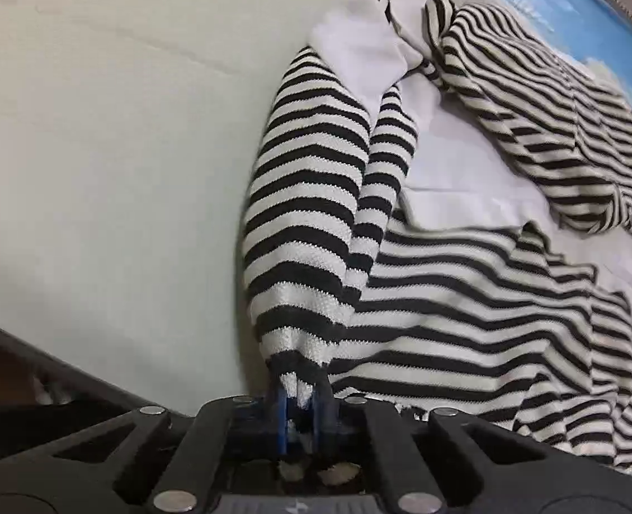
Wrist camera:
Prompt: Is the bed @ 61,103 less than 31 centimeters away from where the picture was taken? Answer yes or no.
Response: Yes

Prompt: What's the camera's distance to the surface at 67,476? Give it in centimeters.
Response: Approximately 5.8 centimeters

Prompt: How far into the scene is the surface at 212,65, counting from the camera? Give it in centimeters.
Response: Approximately 23.5 centimeters

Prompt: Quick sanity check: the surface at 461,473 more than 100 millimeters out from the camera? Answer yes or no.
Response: No

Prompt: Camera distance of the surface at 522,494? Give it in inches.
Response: Approximately 2.3 inches

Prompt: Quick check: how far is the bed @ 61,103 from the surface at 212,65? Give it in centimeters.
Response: Approximately 9.4 centimeters

